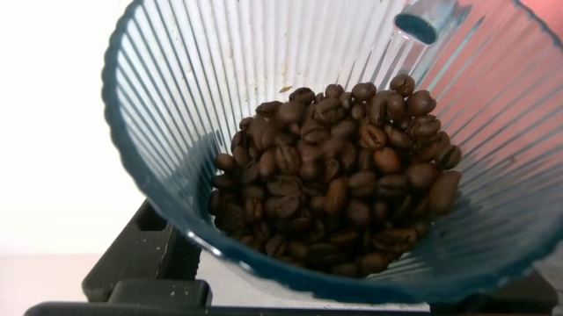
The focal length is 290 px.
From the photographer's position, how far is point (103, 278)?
68 mm

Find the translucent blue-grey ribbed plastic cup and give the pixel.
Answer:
(290,132)

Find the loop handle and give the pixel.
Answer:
(422, 21)
